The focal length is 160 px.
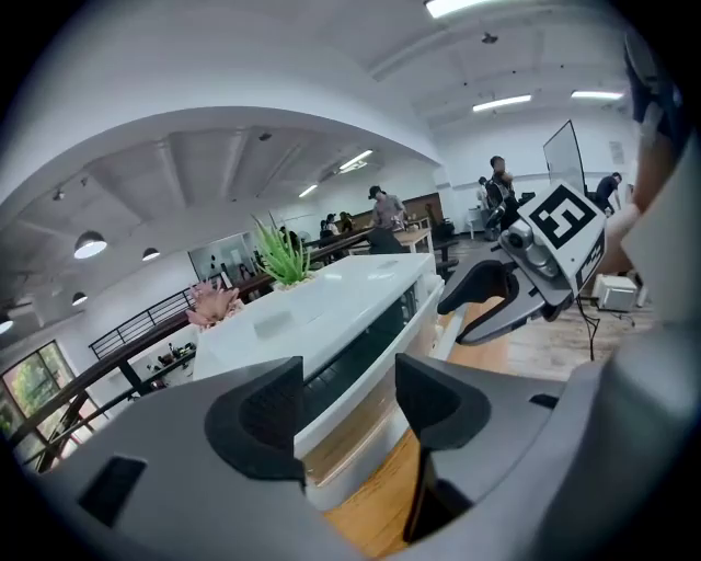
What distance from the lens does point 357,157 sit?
3995 millimetres

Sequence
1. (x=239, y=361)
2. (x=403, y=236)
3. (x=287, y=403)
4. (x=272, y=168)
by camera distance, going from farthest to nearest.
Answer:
(x=272, y=168), (x=403, y=236), (x=239, y=361), (x=287, y=403)

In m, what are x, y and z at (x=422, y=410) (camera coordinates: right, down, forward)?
(0.036, 0.064, 0.063)

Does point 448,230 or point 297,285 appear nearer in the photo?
point 297,285

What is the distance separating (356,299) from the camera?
21.2 centimetres

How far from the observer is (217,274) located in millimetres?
4636

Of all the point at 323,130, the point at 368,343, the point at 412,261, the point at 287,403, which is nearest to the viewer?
the point at 287,403

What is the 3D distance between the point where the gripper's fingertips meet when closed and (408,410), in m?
0.05

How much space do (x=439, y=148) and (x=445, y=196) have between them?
54.54 inches

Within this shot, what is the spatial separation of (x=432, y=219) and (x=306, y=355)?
4726 mm

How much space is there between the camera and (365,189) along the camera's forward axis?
15.844 ft

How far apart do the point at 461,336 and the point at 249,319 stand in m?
0.22

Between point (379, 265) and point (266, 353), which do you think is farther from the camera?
point (379, 265)

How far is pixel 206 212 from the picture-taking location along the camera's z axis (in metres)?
3.89

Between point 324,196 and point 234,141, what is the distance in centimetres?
327.9

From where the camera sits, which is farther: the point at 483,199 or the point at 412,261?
the point at 483,199

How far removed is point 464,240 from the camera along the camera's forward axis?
11.562 ft

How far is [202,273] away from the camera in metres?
4.34

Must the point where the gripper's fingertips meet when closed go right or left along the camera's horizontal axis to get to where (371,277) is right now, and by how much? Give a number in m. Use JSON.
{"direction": "right", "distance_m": 0.032}

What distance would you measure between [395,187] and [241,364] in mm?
5438

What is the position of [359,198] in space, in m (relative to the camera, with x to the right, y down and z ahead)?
(0.374, -2.482, 4.924)

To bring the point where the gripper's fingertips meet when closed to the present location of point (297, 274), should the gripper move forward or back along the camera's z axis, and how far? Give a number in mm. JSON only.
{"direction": "forward", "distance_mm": 64}

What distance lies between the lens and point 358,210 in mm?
4923

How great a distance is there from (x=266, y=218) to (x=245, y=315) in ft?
19.50

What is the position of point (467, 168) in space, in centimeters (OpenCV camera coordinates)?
(307.9, -282.0, 324.8)

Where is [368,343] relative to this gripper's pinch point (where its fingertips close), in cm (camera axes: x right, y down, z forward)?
(5.1, 13.8, 34.2)

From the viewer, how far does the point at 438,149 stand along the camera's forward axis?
3500 mm
